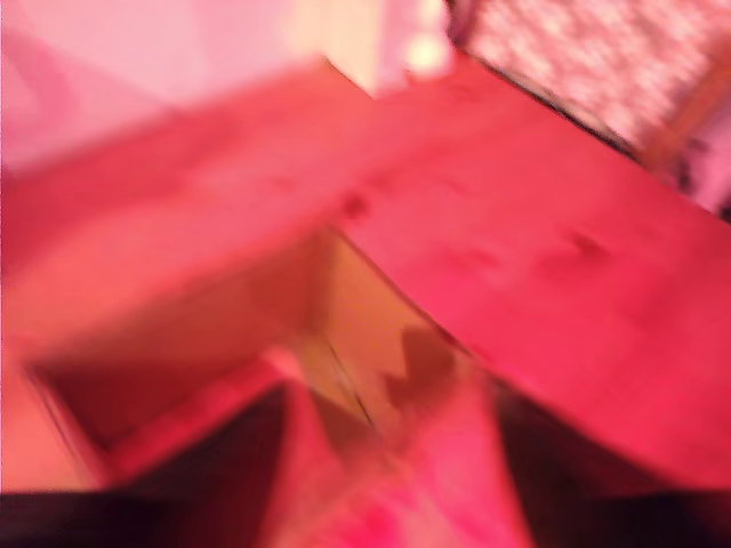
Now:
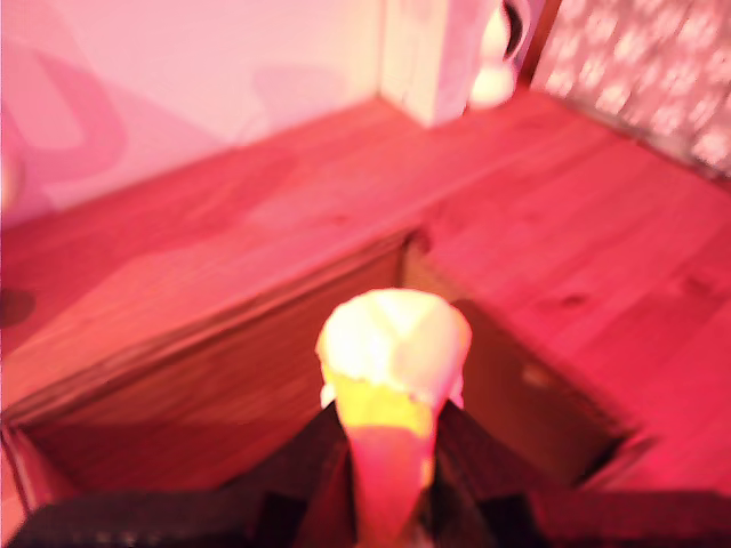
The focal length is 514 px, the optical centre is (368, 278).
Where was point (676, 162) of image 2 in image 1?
[593, 133]
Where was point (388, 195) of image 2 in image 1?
[329, 161]
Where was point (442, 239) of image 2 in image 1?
[375, 204]
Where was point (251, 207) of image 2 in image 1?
[200, 170]
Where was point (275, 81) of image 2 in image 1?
[221, 46]
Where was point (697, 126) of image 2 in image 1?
[611, 100]
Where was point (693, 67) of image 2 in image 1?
[610, 46]
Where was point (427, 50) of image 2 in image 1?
[367, 21]
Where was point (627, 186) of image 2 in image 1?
[544, 156]
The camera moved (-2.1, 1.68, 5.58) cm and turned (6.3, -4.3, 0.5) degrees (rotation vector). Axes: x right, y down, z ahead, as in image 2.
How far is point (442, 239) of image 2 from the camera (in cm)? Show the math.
In image 1: (375, 204)
Lens distortion: small
Without the rotation = (375, 204) rotated by (-6.3, 4.3, -0.5) degrees = (413, 261)
Shift in x = 413 − 442 = -29 px
Pixels from centre = 413 − 368 = 45 px
Depth = (focal length × move right − pixels from centre × move ahead) / shift = (514 × (-2.1) − 45 × 5.58) / (-29) = (-1079.4 − 251.1) / (-29) = -1330.5 / (-29) = 45.9 cm
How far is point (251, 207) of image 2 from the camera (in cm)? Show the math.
In image 1: (200, 170)
Lens distortion: small
Without the rotation = (200, 170) rotated by (-6.3, 4.3, -0.5) degrees = (243, 231)
Shift in y = 231 − 207 = 24 px
Pixels from centre = 231 − 278 = -47 px
Depth = (focal length × move down − pixels from centre × move ahead) / shift = (514 × 1.68 − (-47) × 5.58) / 24 = (863.52 − (-262.26)) / 24 = 1125.78 / 24 = 46.9 cm
